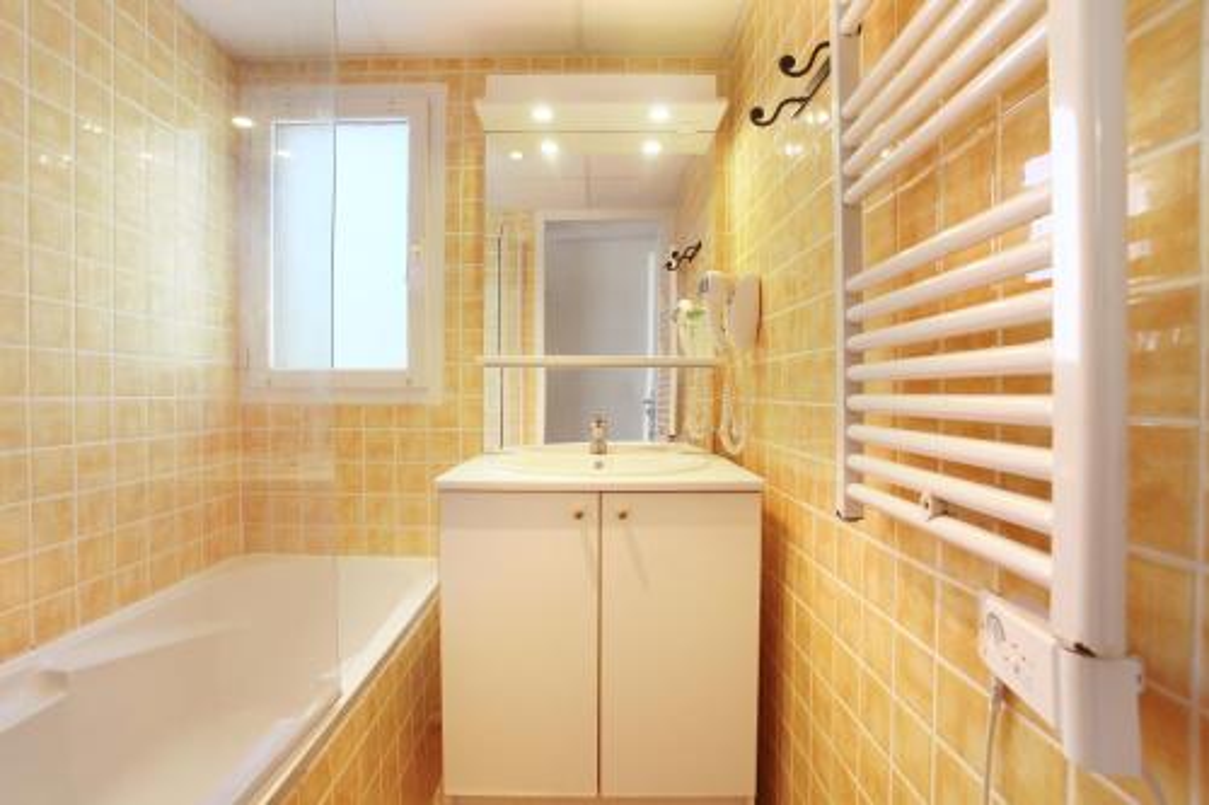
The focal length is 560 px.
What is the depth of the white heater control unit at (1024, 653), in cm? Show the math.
Edge pixels: (984, 594), (1055, 728)
True size ≈ 13.3 cm
Apparent size = √((1055 − 984)² + (728 − 594)²) = 152 px
Depth = focal length × true size / apparent size = 560 × 13.3 / 152 = 49.0 cm
